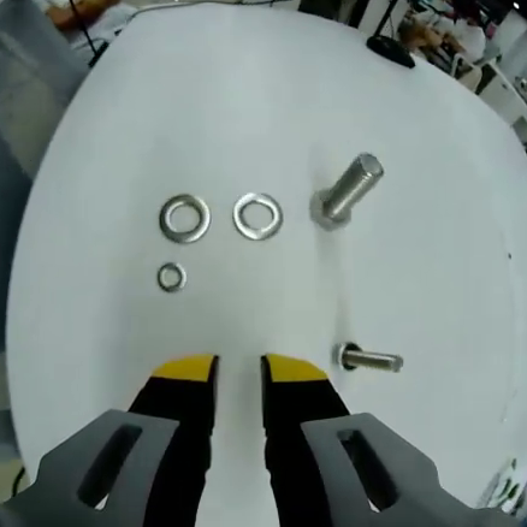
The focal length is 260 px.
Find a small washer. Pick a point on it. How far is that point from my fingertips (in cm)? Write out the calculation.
Where the fingertips would meet: at (237, 361), depth ≈ 12.5 cm
Small washer: at (250, 232), depth ≈ 17.5 cm
Forward = object depth − fingertip depth = 17.5 − 12.5 = 5.0 cm
Right of the fingertips ≈ 1.0 cm
Down from the fingertips ≈ -7.0 cm
Distance = √(forward² + right² + down²) = √(5.0² + 1.0² + (-7.0)²) = 8.7 cm
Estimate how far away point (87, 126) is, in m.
0.20
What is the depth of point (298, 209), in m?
0.18
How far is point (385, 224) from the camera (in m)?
0.19
